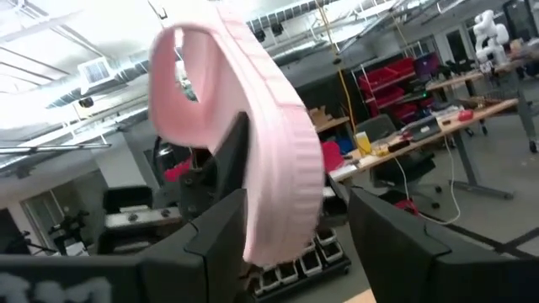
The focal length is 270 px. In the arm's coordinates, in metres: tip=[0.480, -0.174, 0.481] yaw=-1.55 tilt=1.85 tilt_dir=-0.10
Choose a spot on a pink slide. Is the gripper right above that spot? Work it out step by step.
Pink slide: pixel (283, 231)
Spot straight below the gripper: (296, 198)
Gap right in the image ≈ -0.010 m
Gap up in the image ≈ 0.001 m
Image right, in the arm's axes = (cos(yaw), sin(yaw)) = (cos(-1.55), sin(-1.55)) = (0.021, -1.000)
Image up, in the arm's axes = (-sin(yaw), cos(yaw)) = (1.000, 0.021)
Move = gap right · image right + gap up · image up = -0.010 · (0.021, -1.000) + 0.001 · (1.000, 0.021) = (0.001, 0.010) m
Target = tip + move = (0.480, -0.174) + (0.001, 0.010) = (0.481, -0.164) m
Length of the move = √(0.001² + 0.010²) = 0.010 m
Lined up (within 0.02 m)? 0.010 < 0.02, so yes
